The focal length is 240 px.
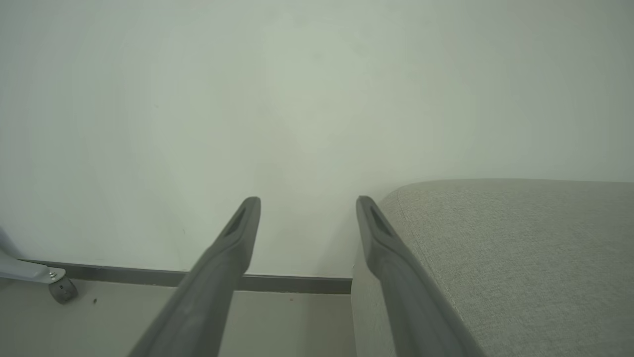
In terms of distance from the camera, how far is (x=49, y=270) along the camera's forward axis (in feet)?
1.814

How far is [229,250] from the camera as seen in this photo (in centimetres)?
8.5

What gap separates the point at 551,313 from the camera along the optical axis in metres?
0.160

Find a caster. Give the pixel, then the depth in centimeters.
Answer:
(62, 292), 53.7 centimeters

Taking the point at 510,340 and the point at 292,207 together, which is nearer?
the point at 510,340

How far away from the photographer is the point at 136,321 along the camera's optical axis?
52.0 centimetres

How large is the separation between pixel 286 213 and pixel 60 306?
1.943ft

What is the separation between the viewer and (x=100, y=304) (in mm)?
551

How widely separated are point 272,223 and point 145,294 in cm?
38.2

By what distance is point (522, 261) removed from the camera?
0.658 feet

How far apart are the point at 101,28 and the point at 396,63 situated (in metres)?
0.453

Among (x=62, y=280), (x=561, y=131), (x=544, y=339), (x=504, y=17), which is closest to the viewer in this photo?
(x=544, y=339)

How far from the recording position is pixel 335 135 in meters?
0.411

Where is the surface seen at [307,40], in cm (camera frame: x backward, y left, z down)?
(-34.9, 1.4, -22.8)

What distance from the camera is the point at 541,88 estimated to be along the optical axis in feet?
1.166

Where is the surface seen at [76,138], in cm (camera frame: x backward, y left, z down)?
(-44.0, 45.3, -11.2)

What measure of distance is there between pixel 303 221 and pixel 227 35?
1.109ft

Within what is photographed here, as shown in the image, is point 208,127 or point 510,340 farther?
point 208,127

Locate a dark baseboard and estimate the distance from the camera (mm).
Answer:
(277,284), 581 mm
